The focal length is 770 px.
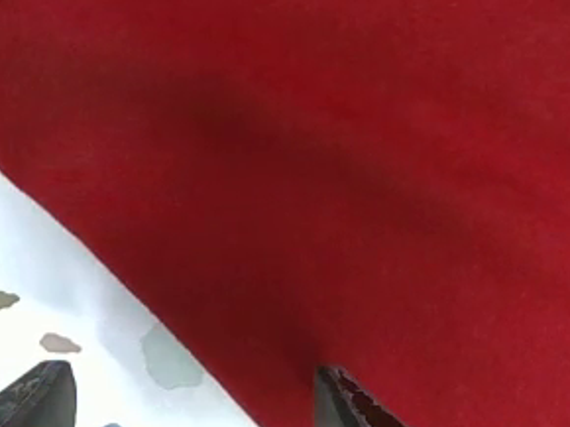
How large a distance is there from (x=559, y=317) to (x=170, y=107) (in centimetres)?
8.6

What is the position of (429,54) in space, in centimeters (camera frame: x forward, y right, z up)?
(13.5, 2.4, 2.7)

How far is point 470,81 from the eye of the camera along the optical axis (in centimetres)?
13.6

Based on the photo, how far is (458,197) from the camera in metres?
0.143

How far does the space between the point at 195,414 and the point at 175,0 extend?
91 mm

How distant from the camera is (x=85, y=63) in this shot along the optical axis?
5.12 inches

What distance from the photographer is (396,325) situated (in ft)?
0.506

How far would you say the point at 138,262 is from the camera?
0.489 feet

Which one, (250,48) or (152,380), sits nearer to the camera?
(250,48)

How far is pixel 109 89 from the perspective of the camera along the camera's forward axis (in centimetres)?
13.2

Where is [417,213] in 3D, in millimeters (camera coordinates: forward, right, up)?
(144, 24, 0)

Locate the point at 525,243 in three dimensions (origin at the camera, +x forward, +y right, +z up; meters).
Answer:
(0.147, 0.045, -0.006)

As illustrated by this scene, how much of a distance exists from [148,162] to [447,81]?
55 mm

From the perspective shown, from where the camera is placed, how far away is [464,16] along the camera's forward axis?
0.435ft

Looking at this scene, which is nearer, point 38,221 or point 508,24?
point 508,24

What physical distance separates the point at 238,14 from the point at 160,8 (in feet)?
0.043

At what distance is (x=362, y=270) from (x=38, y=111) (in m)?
0.067

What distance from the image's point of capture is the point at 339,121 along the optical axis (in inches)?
5.37

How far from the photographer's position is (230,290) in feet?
0.495

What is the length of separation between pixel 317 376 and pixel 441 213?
1.50 inches

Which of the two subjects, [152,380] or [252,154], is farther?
[152,380]
